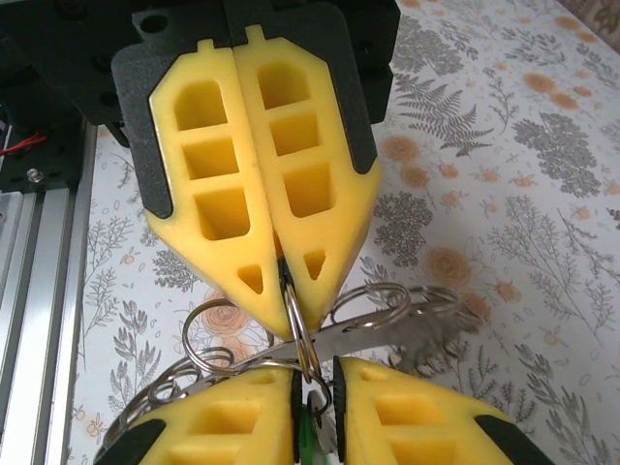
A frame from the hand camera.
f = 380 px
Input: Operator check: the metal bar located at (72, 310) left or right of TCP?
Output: left
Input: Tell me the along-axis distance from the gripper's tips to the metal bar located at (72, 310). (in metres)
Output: 0.179
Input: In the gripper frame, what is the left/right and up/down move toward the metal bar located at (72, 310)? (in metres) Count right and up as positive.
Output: [-0.194, -0.113]
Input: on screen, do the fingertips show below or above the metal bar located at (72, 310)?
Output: below
